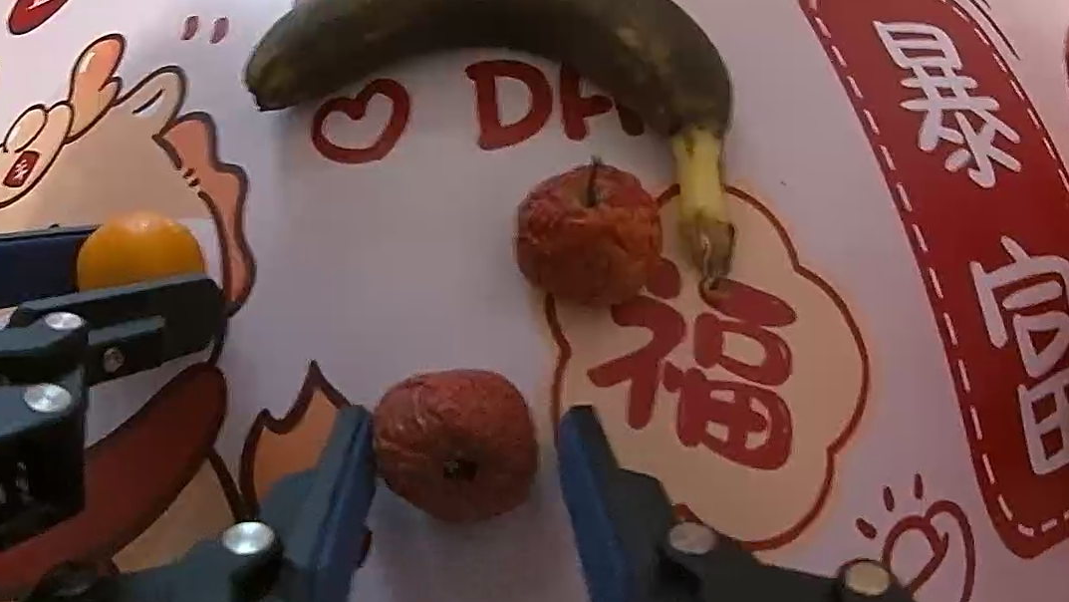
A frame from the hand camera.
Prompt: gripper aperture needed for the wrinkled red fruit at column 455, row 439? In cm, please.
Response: 3.0 cm

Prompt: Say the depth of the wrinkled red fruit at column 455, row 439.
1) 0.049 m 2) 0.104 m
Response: 2

